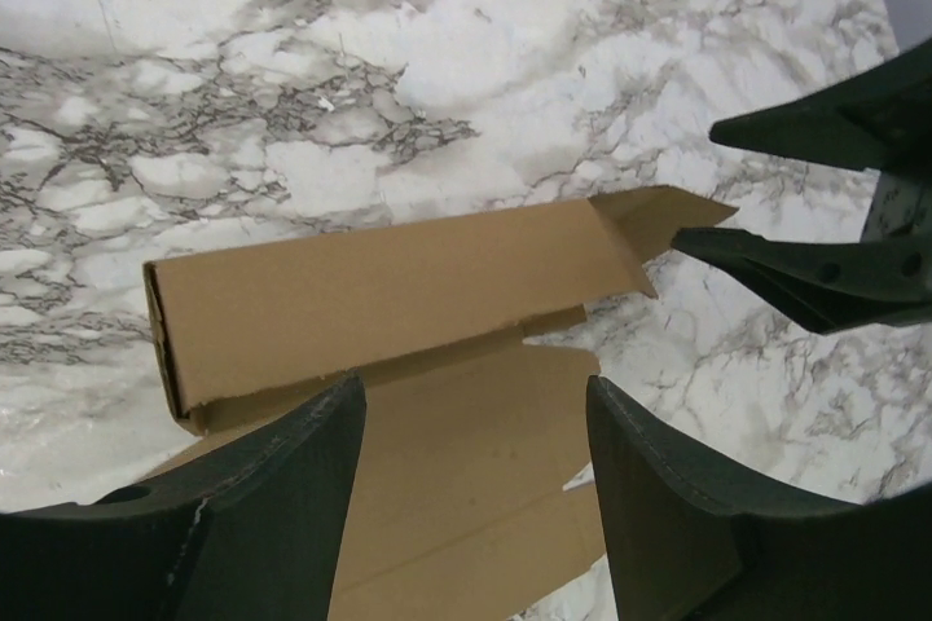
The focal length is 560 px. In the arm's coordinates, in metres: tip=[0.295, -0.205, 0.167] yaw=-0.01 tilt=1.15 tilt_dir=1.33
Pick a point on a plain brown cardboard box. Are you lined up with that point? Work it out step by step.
Plain brown cardboard box: pixel (409, 303)
Going straight down, the gripper lands at: (348, 414)
Gap right in the image: about 0.000 m
Gap up in the image: about 0.036 m
Image right, in the arm's axes = (cos(yaw), sin(yaw)) = (cos(-0.01), sin(-0.01)) = (1.000, -0.010)
Image up, in the arm's axes = (-sin(yaw), cos(yaw)) = (0.010, 1.000)
Move = gap right * image right + gap up * image up = 0.000 * (1.000, -0.010) + 0.036 * (0.010, 1.000) = (0.000, 0.036) m
Target = tip + move = (0.295, -0.205) + (0.000, 0.036) = (0.295, -0.169) m
Length of the move = sqrt(0.000^2 + 0.036^2) = 0.036 m
Lined up (within 0.02 m)? 0.036 >= 0.02, so no
